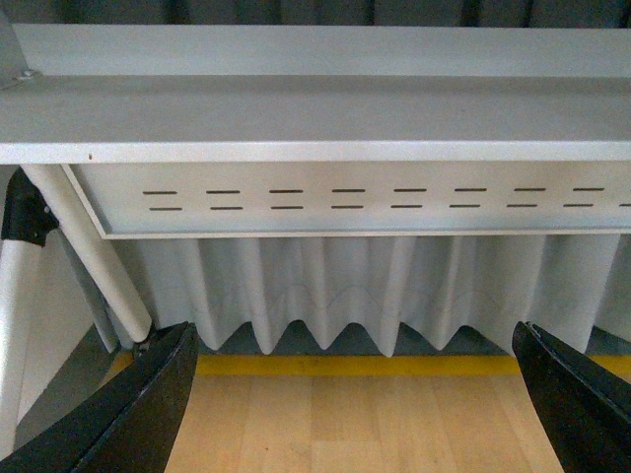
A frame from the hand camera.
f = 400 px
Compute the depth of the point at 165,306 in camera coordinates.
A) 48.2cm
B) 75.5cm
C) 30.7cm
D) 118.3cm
B
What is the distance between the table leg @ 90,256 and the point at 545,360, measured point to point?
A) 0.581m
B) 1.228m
A
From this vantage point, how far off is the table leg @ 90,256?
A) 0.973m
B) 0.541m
B
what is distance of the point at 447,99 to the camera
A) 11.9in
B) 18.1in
B
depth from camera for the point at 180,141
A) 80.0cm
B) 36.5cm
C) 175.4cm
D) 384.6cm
B
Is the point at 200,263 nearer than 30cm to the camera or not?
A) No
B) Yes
A
